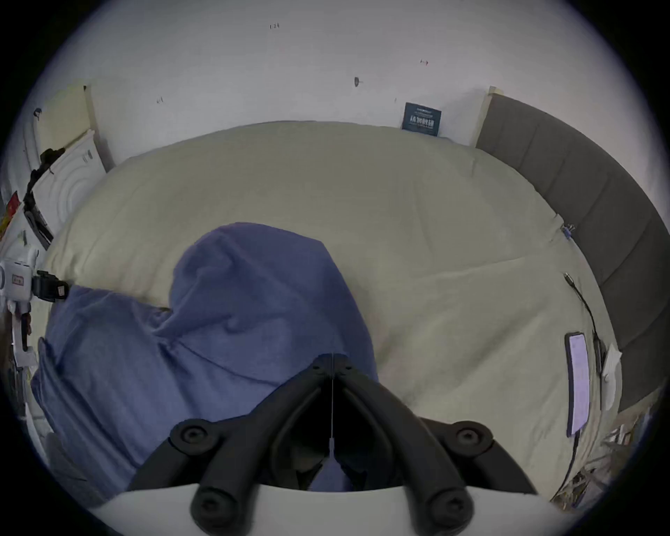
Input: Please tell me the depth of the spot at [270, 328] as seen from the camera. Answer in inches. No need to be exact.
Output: 6 inches
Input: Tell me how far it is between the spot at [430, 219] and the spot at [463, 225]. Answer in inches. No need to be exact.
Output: 2 inches
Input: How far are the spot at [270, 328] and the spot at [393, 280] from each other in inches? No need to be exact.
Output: 5 inches
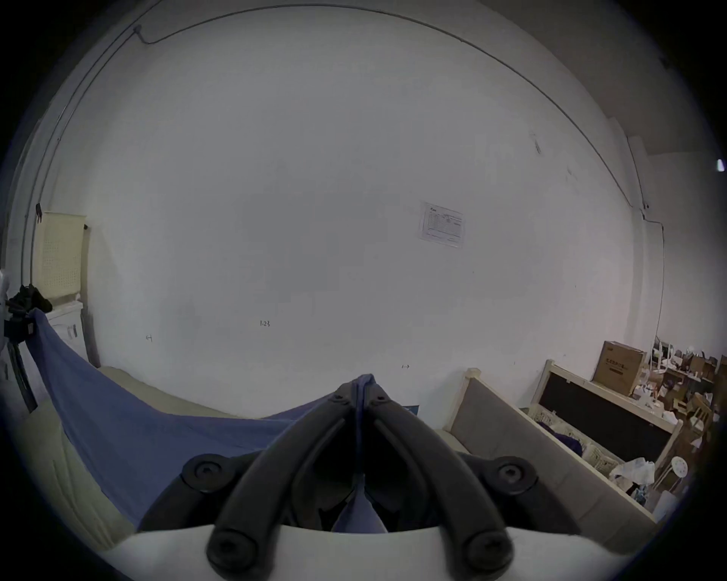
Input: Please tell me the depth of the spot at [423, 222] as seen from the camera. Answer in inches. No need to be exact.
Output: 33 inches
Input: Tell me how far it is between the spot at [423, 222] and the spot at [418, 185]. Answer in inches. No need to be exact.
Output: 6 inches
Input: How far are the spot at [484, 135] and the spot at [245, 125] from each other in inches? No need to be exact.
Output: 47 inches
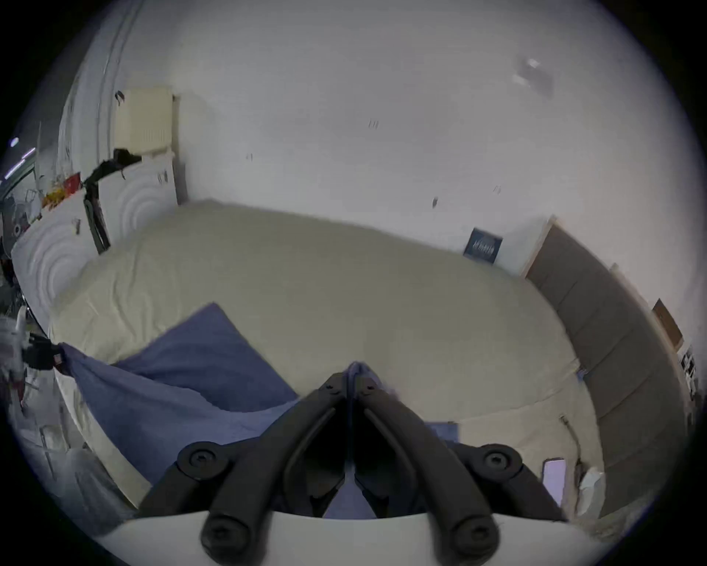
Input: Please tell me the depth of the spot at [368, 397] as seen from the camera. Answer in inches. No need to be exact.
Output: 3 inches
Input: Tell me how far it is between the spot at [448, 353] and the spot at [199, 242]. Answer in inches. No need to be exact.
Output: 35 inches
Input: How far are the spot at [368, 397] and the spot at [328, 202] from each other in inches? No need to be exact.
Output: 39 inches
